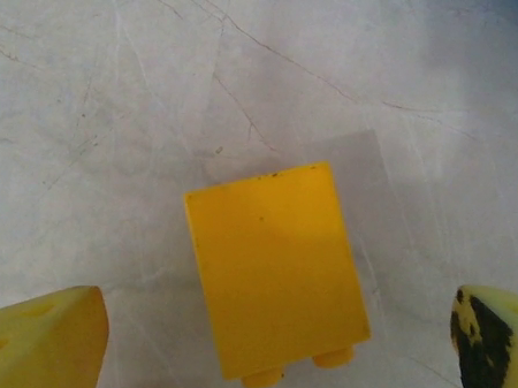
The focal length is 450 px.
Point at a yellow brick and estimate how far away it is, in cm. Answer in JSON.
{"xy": [275, 271], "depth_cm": 9.2}
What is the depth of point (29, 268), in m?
0.117
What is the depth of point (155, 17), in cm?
12.9
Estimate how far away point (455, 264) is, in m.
0.129
